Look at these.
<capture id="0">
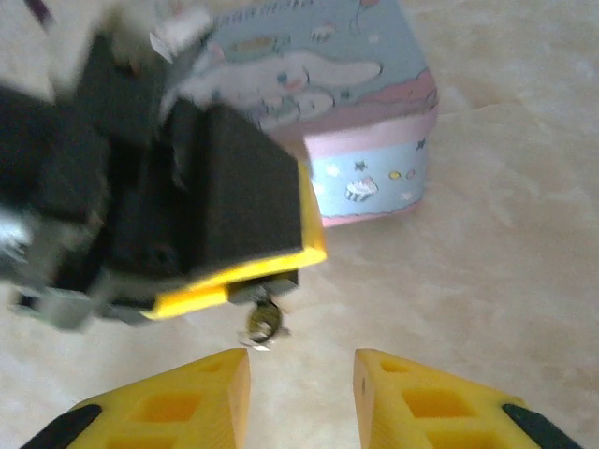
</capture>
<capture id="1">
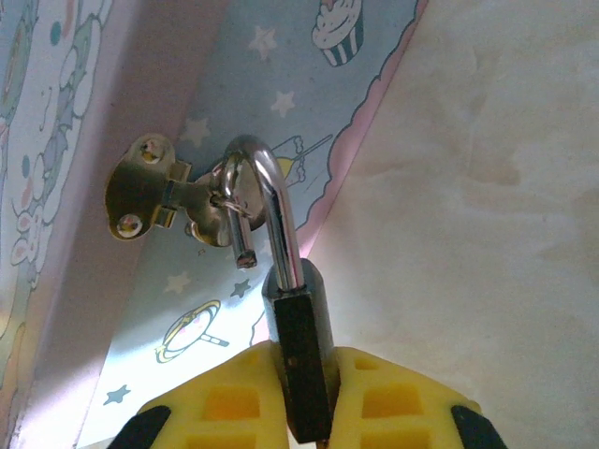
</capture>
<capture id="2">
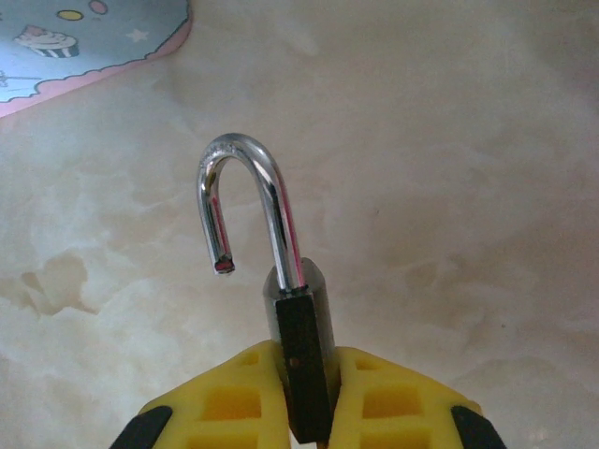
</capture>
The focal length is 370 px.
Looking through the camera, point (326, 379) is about 7.2 cm away.
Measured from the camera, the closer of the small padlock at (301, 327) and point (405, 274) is the small padlock at (301, 327).
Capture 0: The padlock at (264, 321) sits 14.2 cm from the camera.
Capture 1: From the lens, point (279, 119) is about 9.5 cm away.
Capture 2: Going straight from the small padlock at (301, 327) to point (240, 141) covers 4.0 cm.
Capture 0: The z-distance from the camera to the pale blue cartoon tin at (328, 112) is 17.6 cm.
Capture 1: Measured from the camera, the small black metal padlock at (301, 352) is 7.6 cm away.
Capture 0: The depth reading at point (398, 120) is 16.7 cm.
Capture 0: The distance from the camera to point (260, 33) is 21.6 cm.
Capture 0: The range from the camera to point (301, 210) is 12.1 cm.
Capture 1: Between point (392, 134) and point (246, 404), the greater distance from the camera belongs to point (392, 134).
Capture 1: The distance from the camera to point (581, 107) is 8.0 cm.
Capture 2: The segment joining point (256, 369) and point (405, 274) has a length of 5.8 cm.
